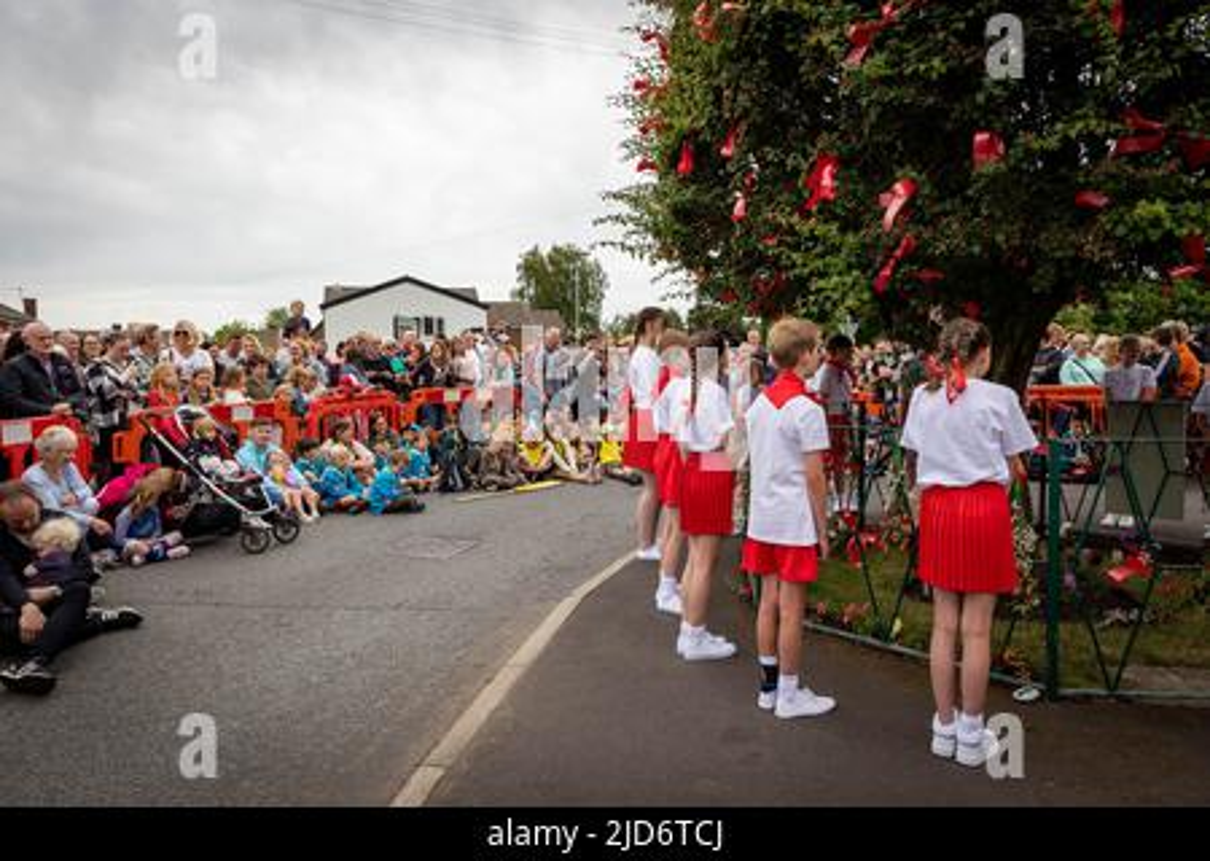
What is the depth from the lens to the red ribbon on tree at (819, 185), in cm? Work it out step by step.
Edges: (820, 152), (815, 211)
Real span parallel to the image plane ≈ 36.2 cm
Span in the image = √((820 - 815)² + (211 - 152)²) = 59 px
Focal length ≈ 980 px
Depth = focal length · real span / span in the image = 980 · 36.2 / 59 = 601.3 cm
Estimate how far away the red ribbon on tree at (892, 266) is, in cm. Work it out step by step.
Edges: (912, 235), (874, 291)
Real span parallel to the image plane ≈ 40.0 cm
Span in the image = √((912 - 874)² + (291 - 235)²) = 68 px
Depth = focal length · real span / span in the image = 980 · 40.0 / 68 = 576.5 cm
